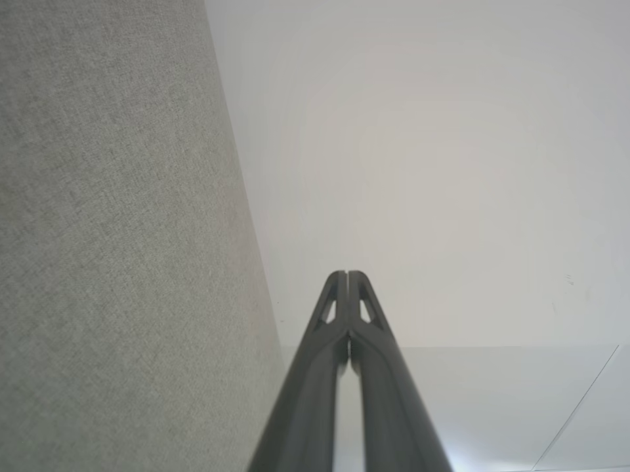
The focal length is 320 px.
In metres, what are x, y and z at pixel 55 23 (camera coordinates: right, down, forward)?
(-0.124, -0.101, 0.156)

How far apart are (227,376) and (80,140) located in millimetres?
243

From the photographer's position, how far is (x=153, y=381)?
0.220 meters

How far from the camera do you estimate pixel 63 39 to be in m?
0.161

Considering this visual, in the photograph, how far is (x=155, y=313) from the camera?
222 mm

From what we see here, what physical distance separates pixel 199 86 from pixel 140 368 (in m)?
0.230

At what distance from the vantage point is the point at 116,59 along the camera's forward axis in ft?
0.639

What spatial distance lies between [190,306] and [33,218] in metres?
0.133

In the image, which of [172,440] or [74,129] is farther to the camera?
[172,440]

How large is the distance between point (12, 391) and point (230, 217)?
22.5cm

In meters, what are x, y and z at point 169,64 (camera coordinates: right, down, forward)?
(-0.109, -0.130, 0.248)

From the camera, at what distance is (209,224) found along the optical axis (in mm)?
296

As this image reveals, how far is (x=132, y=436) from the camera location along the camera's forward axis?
20.3 centimetres

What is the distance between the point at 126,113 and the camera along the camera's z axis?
203 millimetres

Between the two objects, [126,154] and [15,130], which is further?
[126,154]

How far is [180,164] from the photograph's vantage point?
255 mm

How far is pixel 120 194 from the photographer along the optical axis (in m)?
0.197

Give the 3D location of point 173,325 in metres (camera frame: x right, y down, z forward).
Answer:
(-0.100, 0.064, 0.241)

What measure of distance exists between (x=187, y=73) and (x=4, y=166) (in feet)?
0.567

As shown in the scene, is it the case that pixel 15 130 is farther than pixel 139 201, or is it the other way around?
pixel 139 201

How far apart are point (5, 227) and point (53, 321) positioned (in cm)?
4.7
